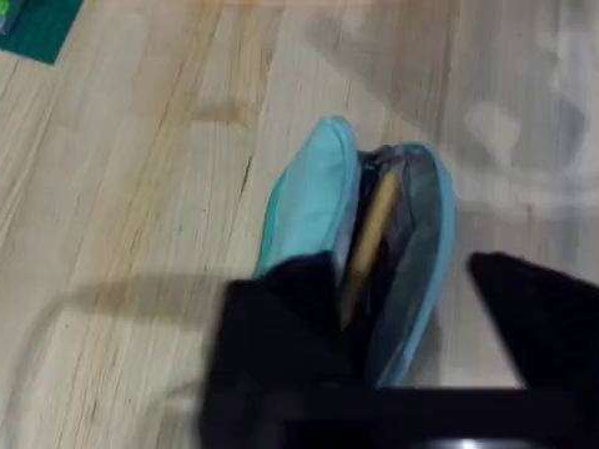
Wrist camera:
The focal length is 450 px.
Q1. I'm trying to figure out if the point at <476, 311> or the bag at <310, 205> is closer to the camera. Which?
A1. Should be the bag at <310, 205>.

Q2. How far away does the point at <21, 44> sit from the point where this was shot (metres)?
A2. I'd say 0.32 metres.

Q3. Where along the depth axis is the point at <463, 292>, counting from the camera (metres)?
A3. 0.32 metres or so.

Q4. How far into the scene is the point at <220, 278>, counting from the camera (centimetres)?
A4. It's about 30 centimetres away.

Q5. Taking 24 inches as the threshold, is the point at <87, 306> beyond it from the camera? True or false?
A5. false

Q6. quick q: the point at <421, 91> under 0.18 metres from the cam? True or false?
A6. false

